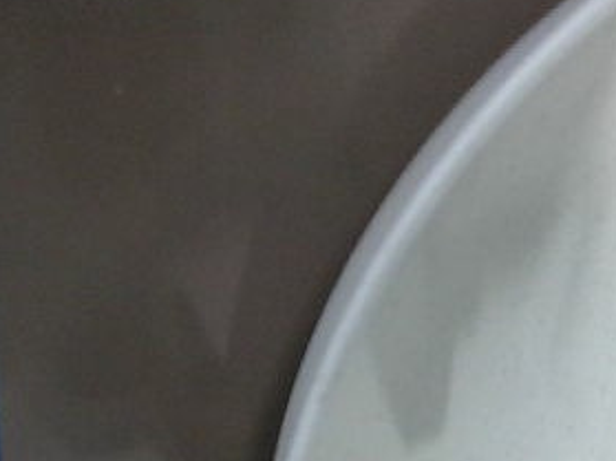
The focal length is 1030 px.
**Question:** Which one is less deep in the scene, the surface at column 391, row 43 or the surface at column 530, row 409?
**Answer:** the surface at column 391, row 43

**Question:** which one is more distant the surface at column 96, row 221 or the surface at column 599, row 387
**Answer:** the surface at column 599, row 387

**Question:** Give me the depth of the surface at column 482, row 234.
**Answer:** 160 millimetres

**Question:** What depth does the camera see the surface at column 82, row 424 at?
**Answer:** 155 millimetres

